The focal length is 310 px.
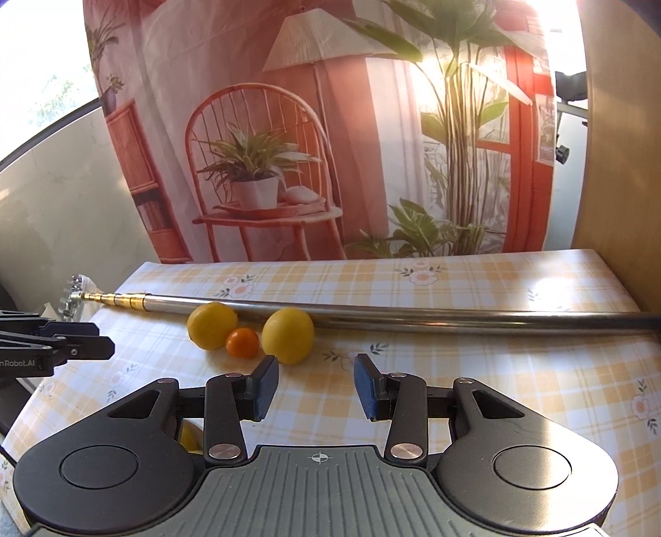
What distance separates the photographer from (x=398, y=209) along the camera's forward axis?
2.214 feet

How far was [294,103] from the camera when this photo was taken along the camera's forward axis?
0.582 m

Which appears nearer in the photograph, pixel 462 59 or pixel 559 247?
pixel 462 59

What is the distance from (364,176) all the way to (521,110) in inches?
15.01

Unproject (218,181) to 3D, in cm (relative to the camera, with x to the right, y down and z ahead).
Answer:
(-26.8, -29.2, 77.3)

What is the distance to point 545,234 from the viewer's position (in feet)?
1.789

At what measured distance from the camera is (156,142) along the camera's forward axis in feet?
2.421

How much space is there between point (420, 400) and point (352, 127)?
0.630 meters

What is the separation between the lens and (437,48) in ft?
1.366

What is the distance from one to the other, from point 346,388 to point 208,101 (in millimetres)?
713

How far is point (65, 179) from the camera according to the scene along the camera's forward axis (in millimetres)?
903

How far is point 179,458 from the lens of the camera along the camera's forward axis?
0.170 feet

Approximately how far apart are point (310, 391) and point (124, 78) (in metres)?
0.971

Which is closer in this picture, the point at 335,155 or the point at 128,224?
the point at 335,155

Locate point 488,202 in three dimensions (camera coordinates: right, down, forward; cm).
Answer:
(36.5, -18.3, 56.7)

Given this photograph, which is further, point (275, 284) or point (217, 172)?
point (217, 172)

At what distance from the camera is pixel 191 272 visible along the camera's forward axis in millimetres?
549

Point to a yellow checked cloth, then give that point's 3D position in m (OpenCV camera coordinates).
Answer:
(496, 372), at (0.174, 0.081, 0.257)
